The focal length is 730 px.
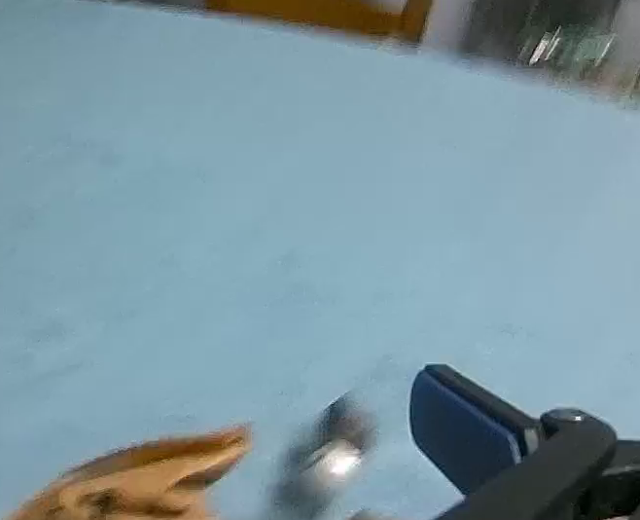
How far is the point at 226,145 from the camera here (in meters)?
0.353

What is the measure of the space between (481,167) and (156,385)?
0.852 feet

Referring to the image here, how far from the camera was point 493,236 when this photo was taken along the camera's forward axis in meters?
0.343

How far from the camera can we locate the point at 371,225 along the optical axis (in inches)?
12.74

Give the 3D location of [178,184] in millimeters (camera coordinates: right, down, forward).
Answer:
(-62, -33, 310)

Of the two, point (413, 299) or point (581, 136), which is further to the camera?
point (581, 136)

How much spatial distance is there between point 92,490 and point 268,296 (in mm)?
145

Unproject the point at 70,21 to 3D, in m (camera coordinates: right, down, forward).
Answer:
(-0.167, -0.162, 0.451)

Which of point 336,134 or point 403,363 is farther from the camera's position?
point 336,134

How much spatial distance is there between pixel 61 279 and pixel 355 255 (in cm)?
12.1

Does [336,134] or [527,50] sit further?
[527,50]

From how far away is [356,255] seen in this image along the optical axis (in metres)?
0.300

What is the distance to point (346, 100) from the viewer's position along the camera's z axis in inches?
17.41

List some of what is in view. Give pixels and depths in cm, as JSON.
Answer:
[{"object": "brown packet", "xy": [128, 494], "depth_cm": 12.0}, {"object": "small blurred candy", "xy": [329, 450], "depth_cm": 18.6}]

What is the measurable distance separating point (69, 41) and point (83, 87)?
76 millimetres

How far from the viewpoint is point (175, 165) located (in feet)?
1.067

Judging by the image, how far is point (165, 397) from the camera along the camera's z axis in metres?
0.208

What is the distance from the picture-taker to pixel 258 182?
0.330 m
